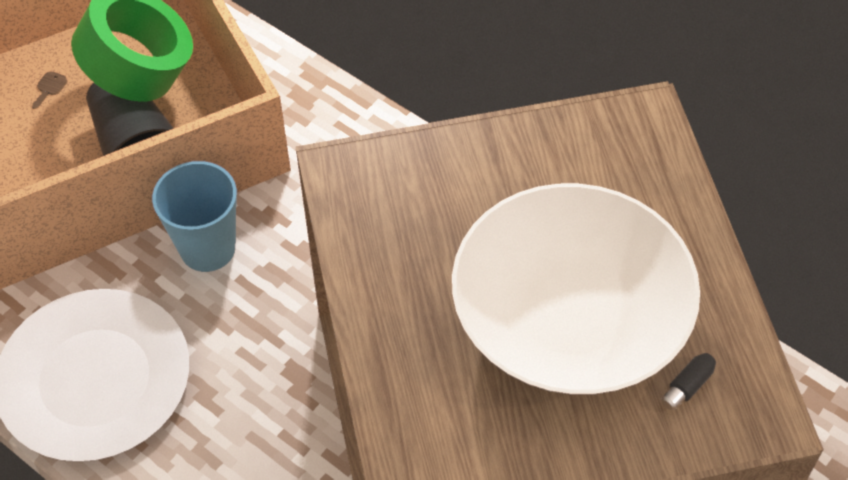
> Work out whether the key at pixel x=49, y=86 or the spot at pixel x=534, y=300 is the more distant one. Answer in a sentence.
Comparing the key at pixel x=49, y=86 with the spot at pixel x=534, y=300, the object at greater depth is the key at pixel x=49, y=86.
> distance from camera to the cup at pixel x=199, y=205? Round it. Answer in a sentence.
Measured from the camera, the cup at pixel x=199, y=205 is 1.4 m away.
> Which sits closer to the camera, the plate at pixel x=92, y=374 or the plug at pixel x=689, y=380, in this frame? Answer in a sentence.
Between the plate at pixel x=92, y=374 and the plug at pixel x=689, y=380, the one that comes first in depth is the plug.
